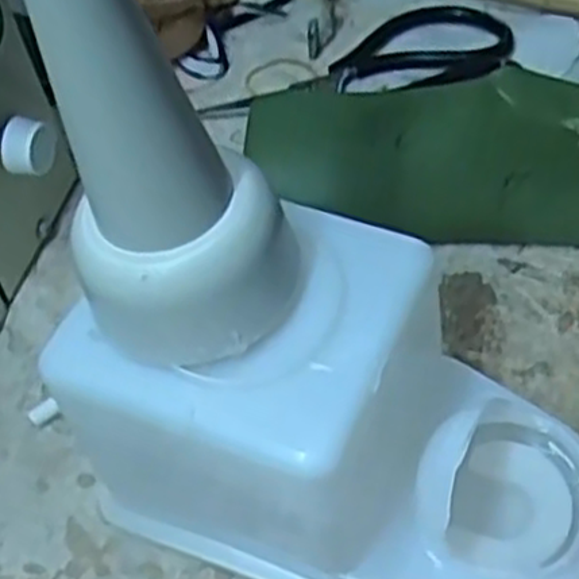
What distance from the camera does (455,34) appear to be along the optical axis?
1.801 feet

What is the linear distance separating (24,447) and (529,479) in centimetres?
22.1

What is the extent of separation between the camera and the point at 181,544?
15.54 inches

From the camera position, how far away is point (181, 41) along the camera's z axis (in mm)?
562

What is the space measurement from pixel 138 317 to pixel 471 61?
0.312 m

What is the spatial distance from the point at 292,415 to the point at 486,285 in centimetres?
18.3

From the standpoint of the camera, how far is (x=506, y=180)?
444 millimetres

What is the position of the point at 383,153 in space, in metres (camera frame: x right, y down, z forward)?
(0.047, -0.067, 0.469)

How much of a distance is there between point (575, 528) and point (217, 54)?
0.347 metres

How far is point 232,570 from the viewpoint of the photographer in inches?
15.26

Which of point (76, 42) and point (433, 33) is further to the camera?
point (433, 33)

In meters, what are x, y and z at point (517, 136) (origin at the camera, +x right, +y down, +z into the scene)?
(0.104, -0.070, 0.429)

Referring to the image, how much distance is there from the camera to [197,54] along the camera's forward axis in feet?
1.856

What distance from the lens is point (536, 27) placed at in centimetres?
56.2

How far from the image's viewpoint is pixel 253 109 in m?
0.528

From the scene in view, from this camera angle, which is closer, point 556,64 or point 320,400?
point 320,400

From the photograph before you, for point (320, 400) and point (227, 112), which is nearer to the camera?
point (320, 400)

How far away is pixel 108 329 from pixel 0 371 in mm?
161

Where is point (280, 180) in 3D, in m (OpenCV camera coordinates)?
(-0.005, -0.057, 0.501)

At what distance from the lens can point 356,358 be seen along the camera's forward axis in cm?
31.3

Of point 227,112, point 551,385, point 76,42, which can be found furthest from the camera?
point 227,112

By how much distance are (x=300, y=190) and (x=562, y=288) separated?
0.464 feet

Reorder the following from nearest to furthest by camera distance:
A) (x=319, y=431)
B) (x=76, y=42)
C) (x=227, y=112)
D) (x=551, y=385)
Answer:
(x=76, y=42) → (x=319, y=431) → (x=551, y=385) → (x=227, y=112)
